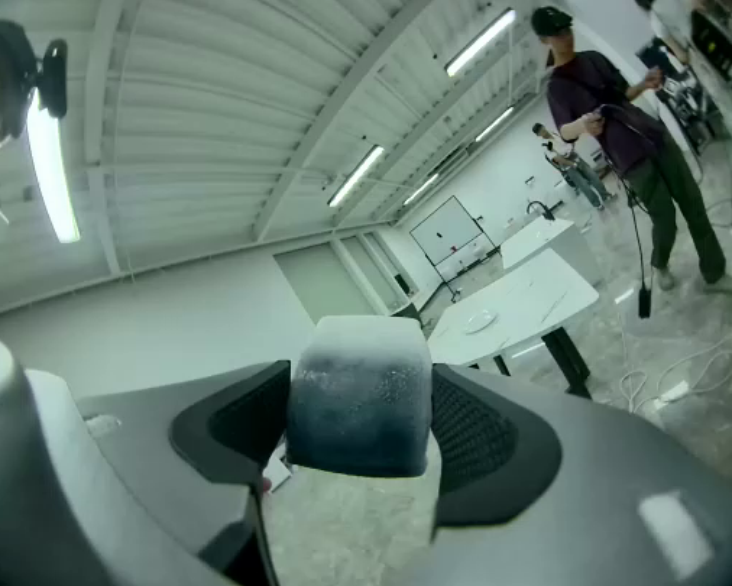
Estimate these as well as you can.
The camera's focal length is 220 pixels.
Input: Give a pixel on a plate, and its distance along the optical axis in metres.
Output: (482, 320), 0.84 m
